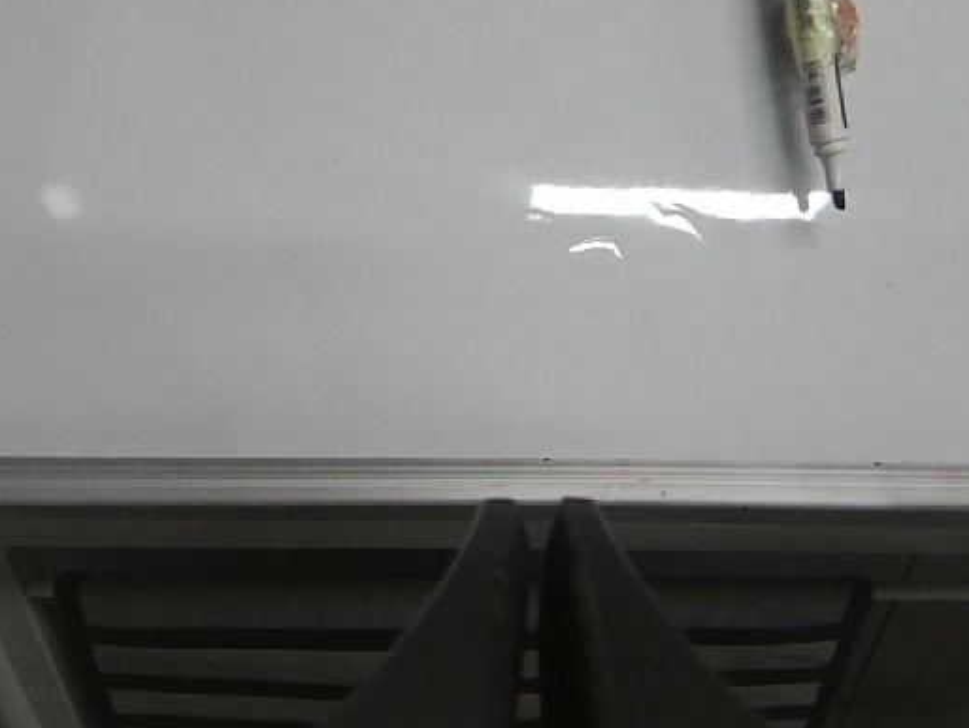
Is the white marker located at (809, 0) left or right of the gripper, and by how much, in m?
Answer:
Probably 0.104m to the right.
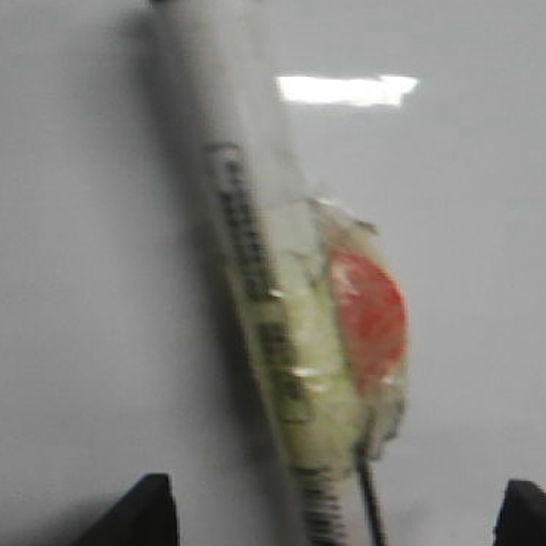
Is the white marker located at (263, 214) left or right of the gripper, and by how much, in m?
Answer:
Probably 0.011m to the left.
